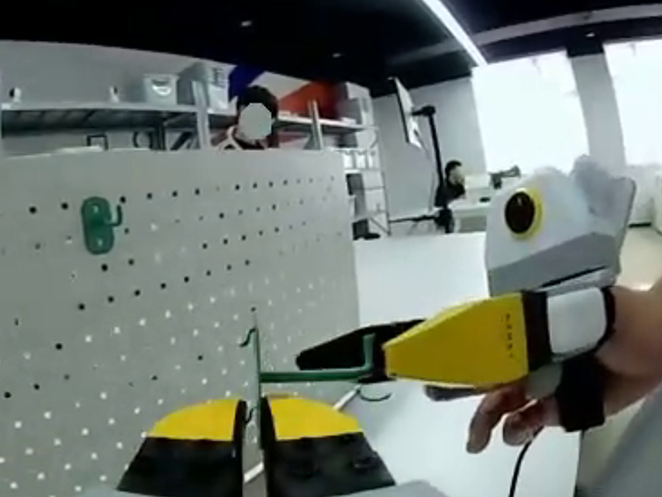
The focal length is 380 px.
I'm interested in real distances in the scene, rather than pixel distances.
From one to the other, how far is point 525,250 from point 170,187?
0.278m

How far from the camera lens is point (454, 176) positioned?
14.733 feet

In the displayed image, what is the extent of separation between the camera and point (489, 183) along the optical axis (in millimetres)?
3813

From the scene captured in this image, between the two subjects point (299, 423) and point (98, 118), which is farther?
point (98, 118)

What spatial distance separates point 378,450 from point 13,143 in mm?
2709

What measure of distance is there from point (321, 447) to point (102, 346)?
243 mm

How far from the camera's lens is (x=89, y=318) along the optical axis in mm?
245

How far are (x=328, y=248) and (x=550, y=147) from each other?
5431 millimetres

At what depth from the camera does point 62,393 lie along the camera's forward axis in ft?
0.727

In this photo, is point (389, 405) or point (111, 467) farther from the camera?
point (389, 405)

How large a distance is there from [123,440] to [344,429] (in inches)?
10.64

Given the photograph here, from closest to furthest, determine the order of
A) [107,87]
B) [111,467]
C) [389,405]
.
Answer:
[111,467] < [389,405] < [107,87]

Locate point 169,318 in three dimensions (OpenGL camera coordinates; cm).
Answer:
(-13.8, -6.4, -30.8)

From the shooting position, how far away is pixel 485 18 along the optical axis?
3.842 meters

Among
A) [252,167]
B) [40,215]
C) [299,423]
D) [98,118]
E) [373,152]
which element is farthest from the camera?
[373,152]

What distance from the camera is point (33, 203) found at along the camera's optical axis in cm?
20.7

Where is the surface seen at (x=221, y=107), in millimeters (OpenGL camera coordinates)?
(-831, 1107, -2766)

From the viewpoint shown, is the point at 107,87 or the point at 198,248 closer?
the point at 198,248

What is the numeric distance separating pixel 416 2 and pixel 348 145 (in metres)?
1.918

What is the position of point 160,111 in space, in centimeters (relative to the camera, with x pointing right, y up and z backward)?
(-116.8, 96.4, -235.5)

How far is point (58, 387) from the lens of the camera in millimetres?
219

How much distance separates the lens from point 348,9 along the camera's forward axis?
126.43 inches

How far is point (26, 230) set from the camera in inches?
7.98
